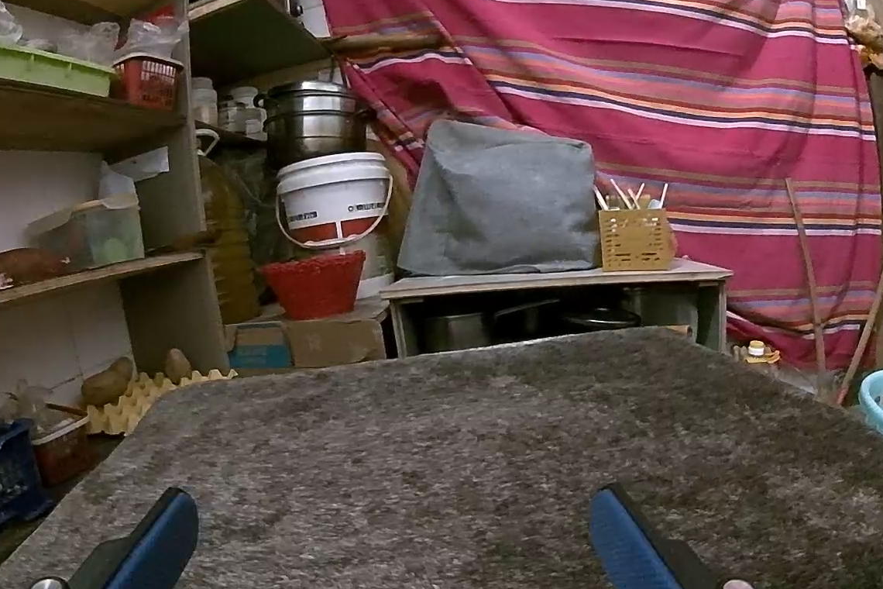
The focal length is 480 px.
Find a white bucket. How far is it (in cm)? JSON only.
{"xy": [336, 198], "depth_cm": 113.6}
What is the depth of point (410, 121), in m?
1.29
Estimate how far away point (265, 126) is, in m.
1.16
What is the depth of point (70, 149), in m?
0.77
